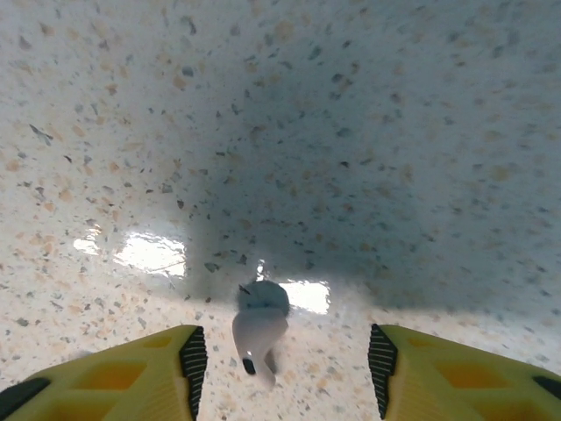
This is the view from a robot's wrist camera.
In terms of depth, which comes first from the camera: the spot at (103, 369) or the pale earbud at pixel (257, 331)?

The spot at (103, 369)

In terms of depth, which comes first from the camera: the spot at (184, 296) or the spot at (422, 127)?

The spot at (422, 127)

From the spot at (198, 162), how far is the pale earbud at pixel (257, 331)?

52 mm

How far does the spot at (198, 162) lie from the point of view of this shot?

93 mm

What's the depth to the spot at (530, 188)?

90 mm

